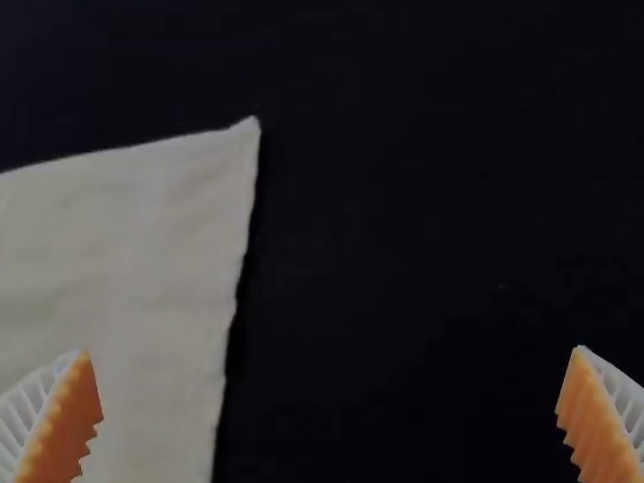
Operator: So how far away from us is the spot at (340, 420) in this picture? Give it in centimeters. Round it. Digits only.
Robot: 28
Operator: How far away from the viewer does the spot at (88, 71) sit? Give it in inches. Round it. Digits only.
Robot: 19
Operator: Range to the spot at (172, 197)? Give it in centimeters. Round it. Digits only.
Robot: 38
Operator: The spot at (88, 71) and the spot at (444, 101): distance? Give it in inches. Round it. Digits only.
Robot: 12
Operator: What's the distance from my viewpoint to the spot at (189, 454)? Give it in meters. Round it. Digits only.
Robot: 0.29
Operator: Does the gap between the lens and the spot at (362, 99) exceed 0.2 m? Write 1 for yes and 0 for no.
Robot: 1
